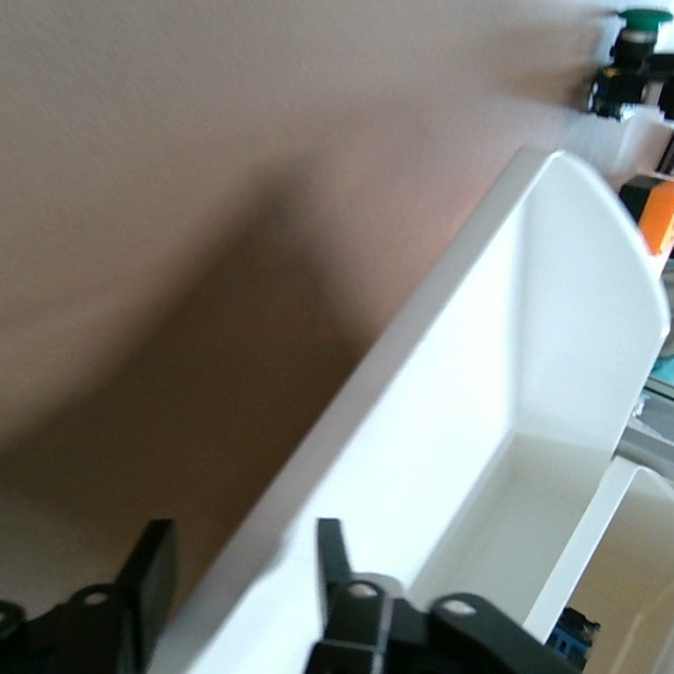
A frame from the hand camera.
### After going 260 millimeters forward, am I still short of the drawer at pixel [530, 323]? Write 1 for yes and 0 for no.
0

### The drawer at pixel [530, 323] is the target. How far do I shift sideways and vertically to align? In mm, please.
Move 134 millimeters to the right and 62 millimeters up.

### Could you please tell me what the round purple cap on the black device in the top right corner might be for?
The cap on that device is actually green, not purple, and its purpose isn't clear from the photo.

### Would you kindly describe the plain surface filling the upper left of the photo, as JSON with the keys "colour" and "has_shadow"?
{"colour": "brownish beige", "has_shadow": true}

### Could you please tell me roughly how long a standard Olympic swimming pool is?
50 metres

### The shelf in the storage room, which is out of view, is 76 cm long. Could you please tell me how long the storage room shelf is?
The storage room shelf is 76 cm long.

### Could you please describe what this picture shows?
A close, tilted view shows black gripper jaws near open-topped containers beside a plain surface, with a few other objects along the right edge.

